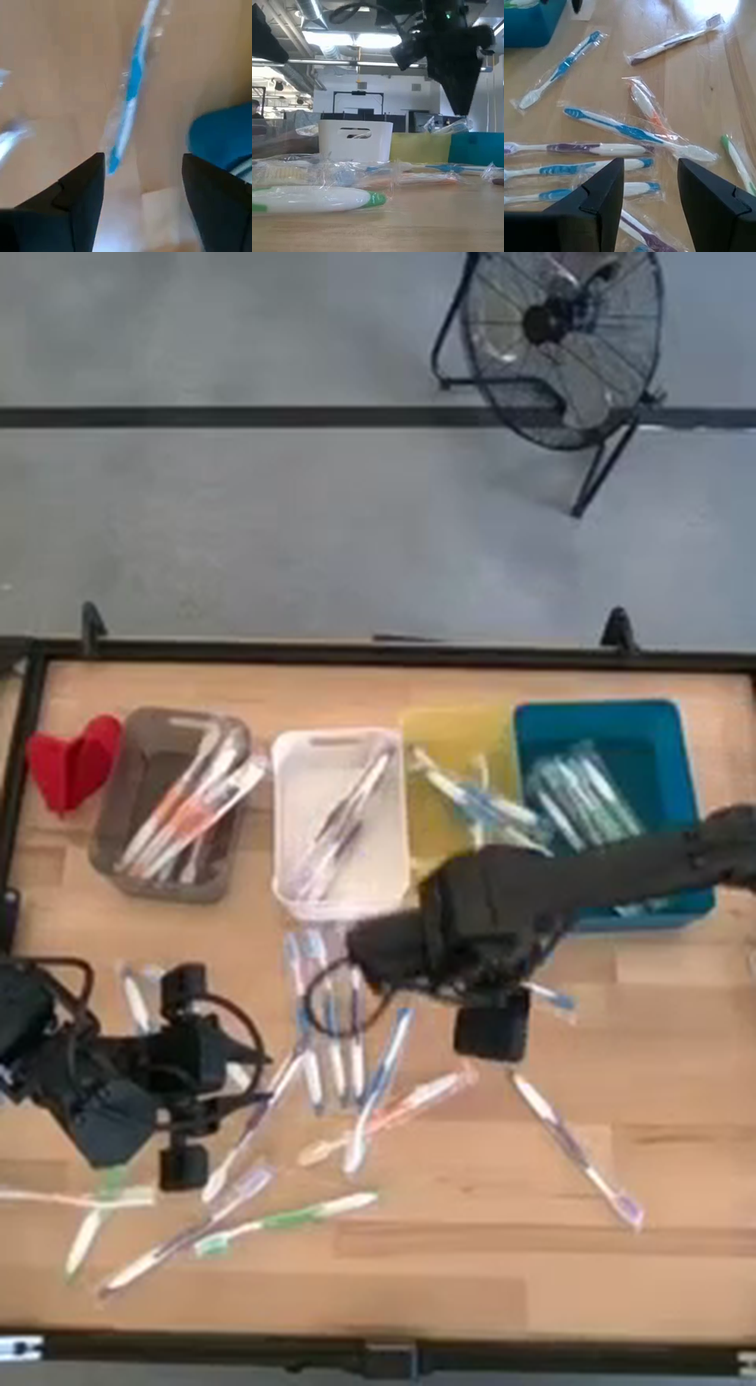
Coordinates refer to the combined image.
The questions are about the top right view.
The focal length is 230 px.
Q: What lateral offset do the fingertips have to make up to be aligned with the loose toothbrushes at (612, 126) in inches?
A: 1.2 inches left.
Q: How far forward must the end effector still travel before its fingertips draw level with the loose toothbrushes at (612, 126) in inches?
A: About 6.1 inches.
